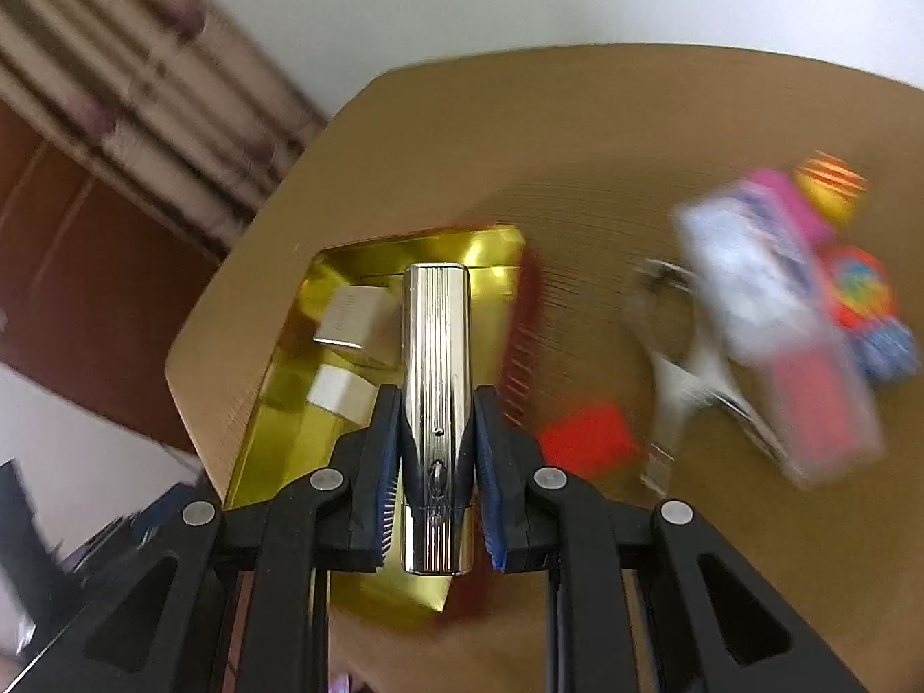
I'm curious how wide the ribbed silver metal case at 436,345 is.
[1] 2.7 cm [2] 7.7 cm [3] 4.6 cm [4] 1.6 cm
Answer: 4
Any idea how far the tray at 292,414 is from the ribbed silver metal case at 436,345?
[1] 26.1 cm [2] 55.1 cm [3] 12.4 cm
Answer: 1
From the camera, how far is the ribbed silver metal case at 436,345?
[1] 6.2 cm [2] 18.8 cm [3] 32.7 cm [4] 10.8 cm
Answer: 4
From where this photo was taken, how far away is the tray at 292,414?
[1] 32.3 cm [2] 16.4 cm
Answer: 1
